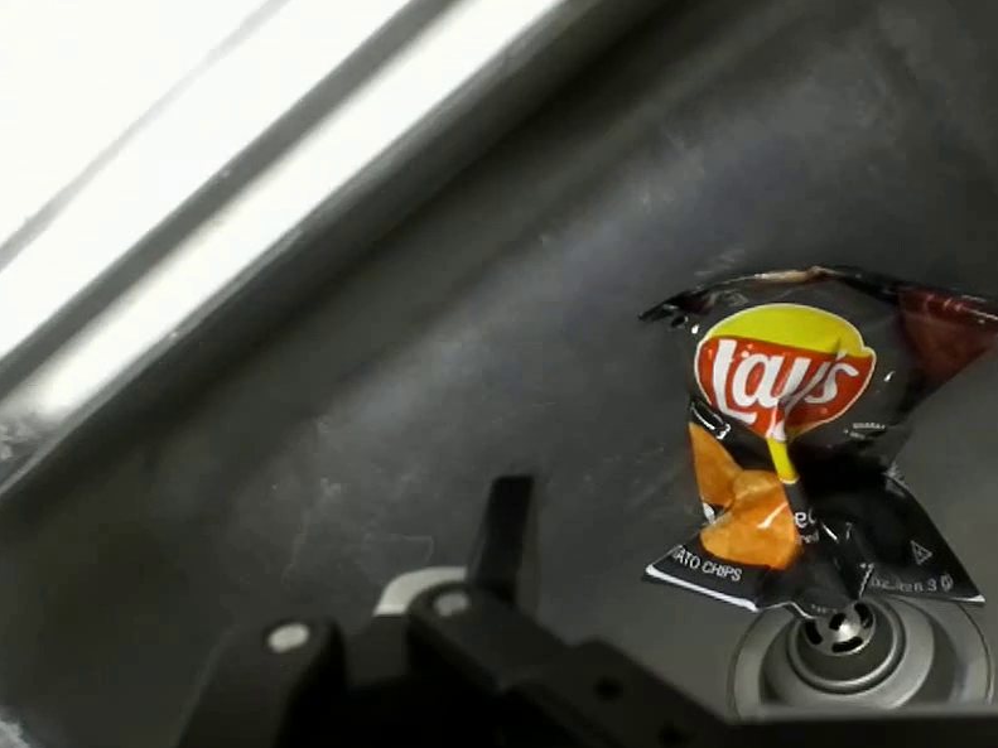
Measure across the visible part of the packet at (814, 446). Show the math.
True size ≈ 12.4 cm
Endpoints: (797, 610), (834, 267)
Size in the image = sqrt((834 - 797)^2 + (610 - 267)^2) = 345 px
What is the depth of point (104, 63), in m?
0.210
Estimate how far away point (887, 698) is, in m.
0.434
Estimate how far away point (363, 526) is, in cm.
38.5
